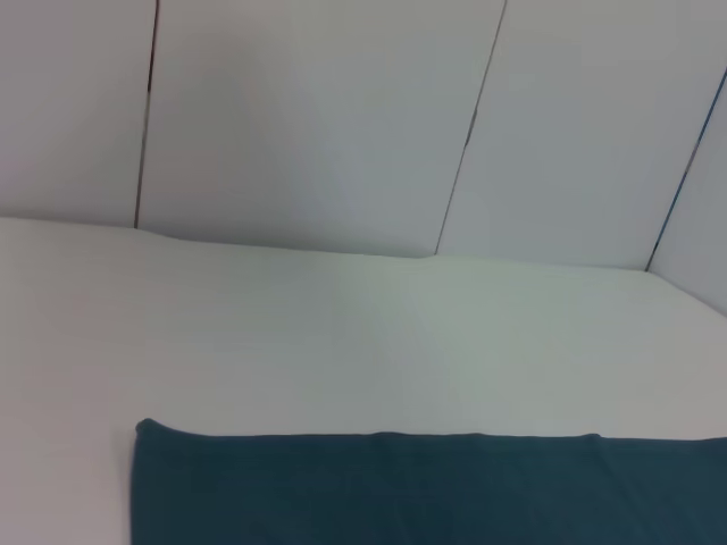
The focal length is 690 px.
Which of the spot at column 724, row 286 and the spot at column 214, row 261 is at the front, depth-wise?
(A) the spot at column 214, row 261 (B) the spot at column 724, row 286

A

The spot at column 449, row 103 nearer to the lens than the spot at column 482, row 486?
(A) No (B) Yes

A

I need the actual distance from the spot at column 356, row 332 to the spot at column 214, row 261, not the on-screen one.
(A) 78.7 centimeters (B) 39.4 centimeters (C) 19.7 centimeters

C

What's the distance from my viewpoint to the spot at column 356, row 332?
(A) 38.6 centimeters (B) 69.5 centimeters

B

